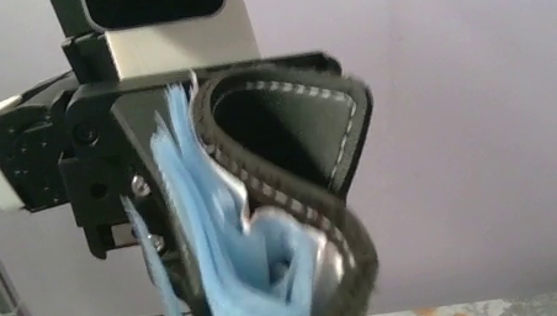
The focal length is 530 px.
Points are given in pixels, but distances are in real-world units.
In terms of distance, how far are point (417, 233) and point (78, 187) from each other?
61.3cm

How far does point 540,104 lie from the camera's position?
0.657 metres

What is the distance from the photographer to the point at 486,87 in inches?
25.31

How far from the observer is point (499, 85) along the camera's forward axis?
2.113 feet

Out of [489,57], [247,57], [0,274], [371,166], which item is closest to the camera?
[247,57]

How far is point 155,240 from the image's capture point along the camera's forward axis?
169 mm

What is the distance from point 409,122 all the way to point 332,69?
48.8 cm

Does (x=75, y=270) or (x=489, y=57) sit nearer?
(x=489, y=57)

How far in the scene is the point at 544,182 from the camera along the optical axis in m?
0.704

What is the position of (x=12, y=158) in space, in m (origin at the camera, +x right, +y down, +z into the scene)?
(-0.139, 0.000, 0.271)

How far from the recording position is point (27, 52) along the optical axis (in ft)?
1.973

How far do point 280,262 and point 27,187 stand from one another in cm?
25.3

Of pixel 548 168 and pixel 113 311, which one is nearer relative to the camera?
pixel 548 168

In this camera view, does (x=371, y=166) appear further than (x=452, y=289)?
No

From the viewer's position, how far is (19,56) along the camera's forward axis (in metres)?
0.603

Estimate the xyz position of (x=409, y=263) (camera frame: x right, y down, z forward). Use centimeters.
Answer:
(18.7, 15.1, 75.2)

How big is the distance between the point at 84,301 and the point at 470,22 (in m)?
0.643

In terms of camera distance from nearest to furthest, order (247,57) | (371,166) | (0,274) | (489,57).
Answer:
(247,57) → (489,57) → (371,166) → (0,274)

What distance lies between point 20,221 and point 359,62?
49.3cm

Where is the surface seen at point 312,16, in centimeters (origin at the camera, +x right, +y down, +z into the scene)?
(3.6, -15.2, 59.9)

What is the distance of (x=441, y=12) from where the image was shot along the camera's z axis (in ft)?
1.982

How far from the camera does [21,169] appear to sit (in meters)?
0.273

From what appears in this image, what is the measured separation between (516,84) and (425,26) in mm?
136
